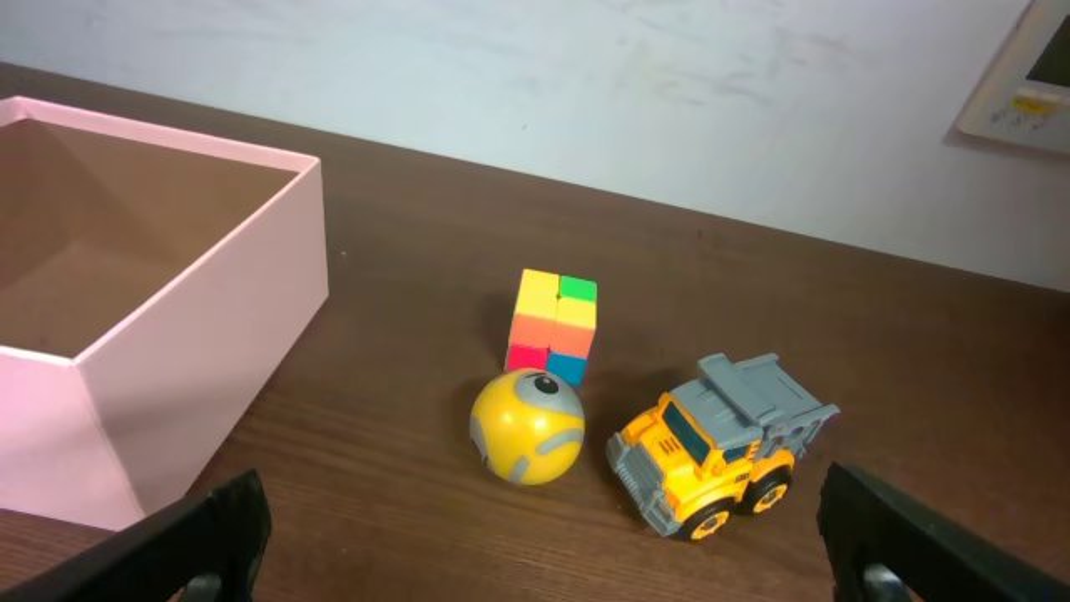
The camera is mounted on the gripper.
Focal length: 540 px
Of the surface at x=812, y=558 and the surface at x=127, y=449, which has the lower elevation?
surface at x=812, y=558

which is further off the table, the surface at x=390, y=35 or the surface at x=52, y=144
surface at x=390, y=35

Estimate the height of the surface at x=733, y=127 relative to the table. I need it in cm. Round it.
9

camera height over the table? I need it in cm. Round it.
24

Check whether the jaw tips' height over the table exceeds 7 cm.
yes

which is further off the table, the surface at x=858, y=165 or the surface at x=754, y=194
surface at x=858, y=165

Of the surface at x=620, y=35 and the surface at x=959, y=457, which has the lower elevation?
surface at x=959, y=457

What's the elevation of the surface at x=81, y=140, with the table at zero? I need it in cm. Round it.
8

